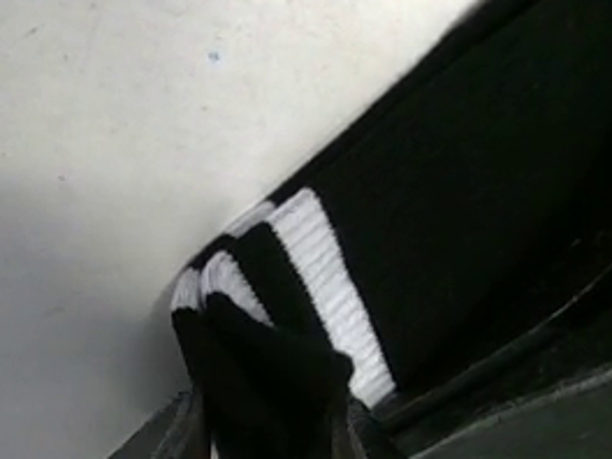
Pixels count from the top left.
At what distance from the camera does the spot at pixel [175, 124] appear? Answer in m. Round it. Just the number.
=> 0.15
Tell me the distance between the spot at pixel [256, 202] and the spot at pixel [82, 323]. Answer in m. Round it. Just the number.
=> 0.04
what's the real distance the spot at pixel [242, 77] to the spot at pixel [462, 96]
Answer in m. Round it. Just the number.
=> 0.05
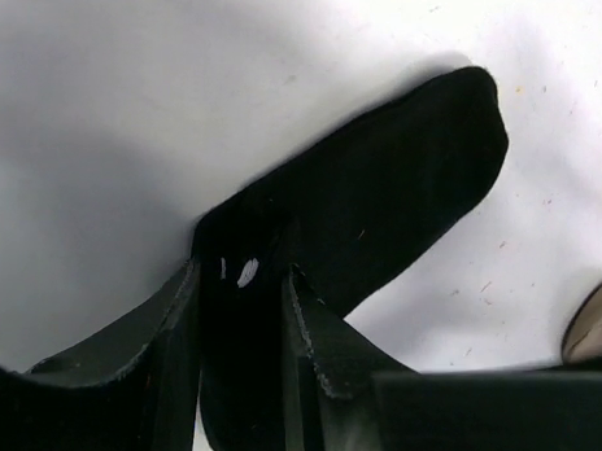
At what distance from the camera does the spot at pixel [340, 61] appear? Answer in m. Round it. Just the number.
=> 0.16
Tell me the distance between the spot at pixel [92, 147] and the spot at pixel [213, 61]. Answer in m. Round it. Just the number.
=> 0.04
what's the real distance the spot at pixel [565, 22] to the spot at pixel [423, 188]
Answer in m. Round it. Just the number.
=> 0.10
